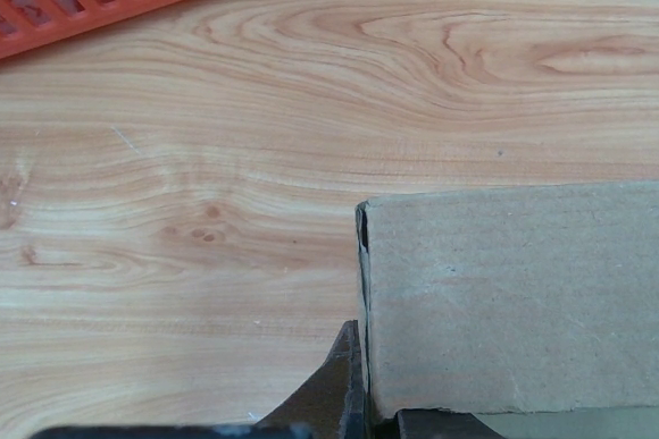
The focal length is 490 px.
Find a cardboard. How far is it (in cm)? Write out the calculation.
Position in the image: (641, 294)
Opposite edges: (603, 184), (614, 406)
Apparent size = sqrt((614 - 603)^2 + (406 - 184)^2) = 222 px
True size: about 4.5 cm
Distance = focal length * true size / apparent size = 490 * 4.5 / 222 = 9.9 cm
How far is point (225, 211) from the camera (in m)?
0.204
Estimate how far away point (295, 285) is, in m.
0.195
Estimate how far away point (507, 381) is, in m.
0.091
